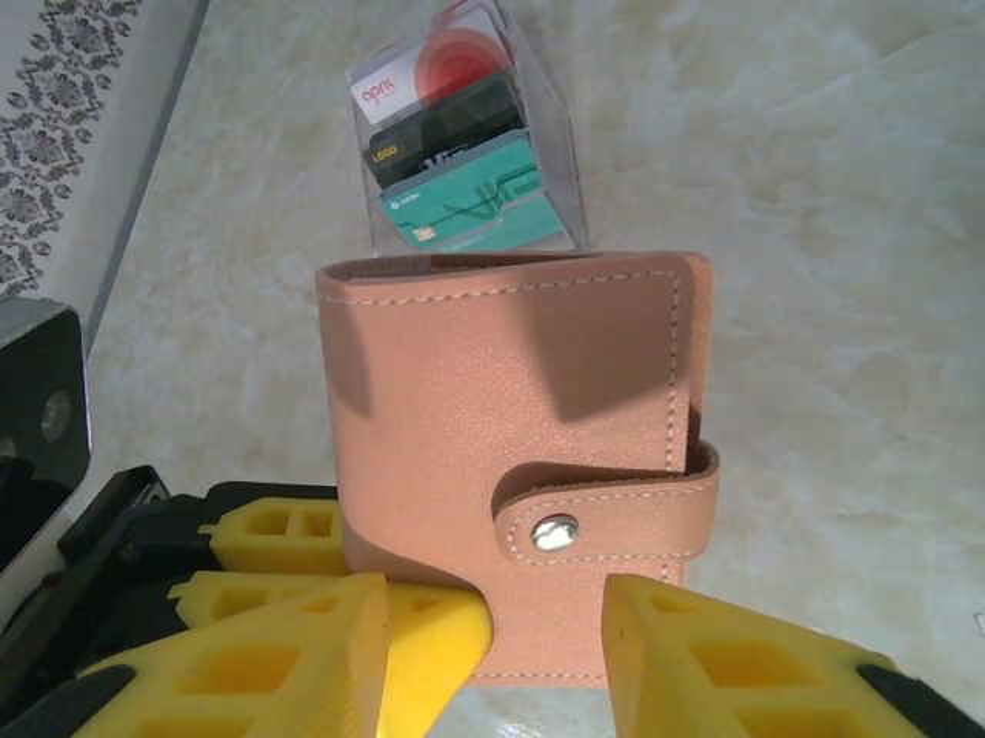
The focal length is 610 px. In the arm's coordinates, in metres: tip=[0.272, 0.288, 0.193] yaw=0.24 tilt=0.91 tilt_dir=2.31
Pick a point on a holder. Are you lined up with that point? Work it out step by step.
Holder: pixel (510, 400)
Spot straight below the gripper: (733, 580)
Offset right in the picture ~ -0.002 m
Offset up in the picture ~ 0.034 m
Picture right, in the arm's axes = (cos(yaw), sin(yaw)) = (cos(0.24), sin(0.24)) = (0.971, 0.238)
Picture up, in the arm's axes = (-sin(yaw), cos(yaw)) = (-0.238, 0.971)
Move = offset right * picture right + offset up * picture up = -0.002 * (0.971, 0.238) + 0.034 * (-0.238, 0.971) = (-0.010, 0.033) m
New position = tip + move = (0.272, 0.288) + (-0.010, 0.033) = (0.262, 0.321) m
Distance to move = sqrt((-0.010)**2 + 0.033**2) = 0.034 m
Lined up (within 0.02 m)? 0.034 >= 0.02, so no
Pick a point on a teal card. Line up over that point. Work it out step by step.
Teal card: pixel (468, 208)
Spot straight below the gripper: (733, 580)
Offset right in the picture ~ -0.101 m
Offset up in the picture ~ 0.182 m
Picture right, in the arm's axes = (cos(yaw), sin(yaw)) = (cos(0.24), sin(0.24)) = (0.971, 0.238)
Picture up, in the arm's axes = (-sin(yaw), cos(yaw)) = (-0.238, 0.971)
Move = offset right * picture right + offset up * picture up = -0.101 * (0.971, 0.238) + 0.182 * (-0.238, 0.971) = (-0.141, 0.153) m
New position = tip + move = (0.272, 0.288) + (-0.141, 0.153) = (0.131, 0.441) m
Distance to move = sqrt((-0.141)**2 + 0.153**2) = 0.208 m
Lined up before moving (within 0.02 m)? 0.208 >= 0.02, so no
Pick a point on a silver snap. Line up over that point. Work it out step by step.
Silver snap: pixel (548, 535)
Spot straight below the gripper: (733, 580)
Offset right in the picture ~ -0.003 m
Offset up in the picture ~ 0.011 m
Picture right, in the arm's axes = (cos(yaw), sin(yaw)) = (cos(0.24), sin(0.24)) = (0.971, 0.238)
Picture up, in the arm's axes = (-sin(yaw), cos(yaw)) = (-0.238, 0.971)
Move = offset right * picture right + offset up * picture up = -0.003 * (0.971, 0.238) + 0.011 * (-0.238, 0.971) = (-0.006, 0.010) m
New position = tip + move = (0.272, 0.288) + (-0.006, 0.010) = (0.266, 0.298) m
Distance to move = sqrt((-0.006)**2 + 0.010**2) = 0.012 m
Lined up before moving (within 0.02 m)? 0.012 < 0.02, so yes
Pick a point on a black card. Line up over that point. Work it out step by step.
Black card: pixel (445, 136)
Spot straight below the gripper: (733, 580)
Offset right in the picture ~ -0.102 m
Offset up in the picture ~ 0.217 m
Picture right, in the arm's axes = (cos(yaw), sin(yaw)) = (cos(0.24), sin(0.24)) = (0.971, 0.238)
Picture up, in the arm's axes = (-sin(yaw), cos(yaw)) = (-0.238, 0.971)
Move = offset right * picture right + offset up * picture up = -0.102 * (0.971, 0.238) + 0.217 * (-0.238, 0.971) = (-0.151, 0.186) m
New position = tip + move = (0.272, 0.288) + (-0.151, 0.186) = (0.121, 0.474) m
Distance to move = sqrt((-0.151)**2 + 0.186**2) = 0.240 m
Lined up before moving (within 0.02 m)? 0.240 >= 0.02, so no
